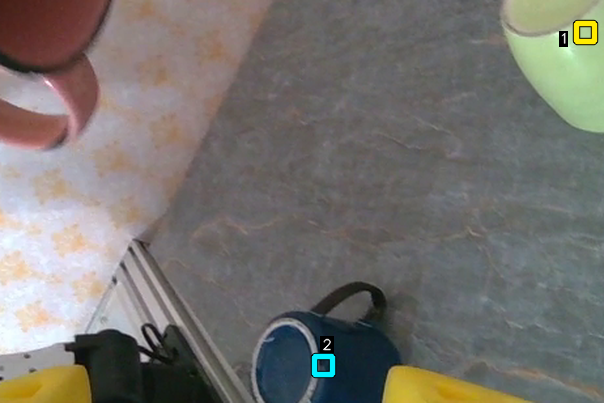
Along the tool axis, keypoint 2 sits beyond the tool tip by 7.6 inches.
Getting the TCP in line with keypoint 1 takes 7.1 inches to the right and 1.4 inches up.
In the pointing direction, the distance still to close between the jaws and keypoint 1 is 8.1 inches.
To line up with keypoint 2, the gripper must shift right.
